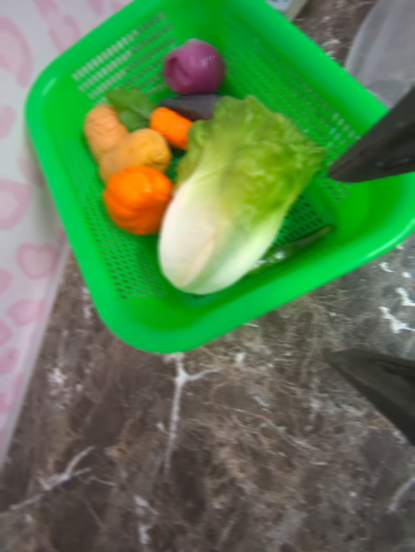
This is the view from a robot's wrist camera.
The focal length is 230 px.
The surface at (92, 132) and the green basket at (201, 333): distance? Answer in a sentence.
The distance is about 11.4 inches.
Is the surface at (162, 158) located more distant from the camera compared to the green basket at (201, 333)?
yes
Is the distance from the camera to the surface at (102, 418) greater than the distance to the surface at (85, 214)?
yes
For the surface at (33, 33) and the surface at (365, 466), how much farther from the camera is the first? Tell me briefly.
Something like 2.8 inches.
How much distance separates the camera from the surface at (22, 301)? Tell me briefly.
13.0 inches.
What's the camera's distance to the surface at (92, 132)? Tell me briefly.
11.6 inches or so.
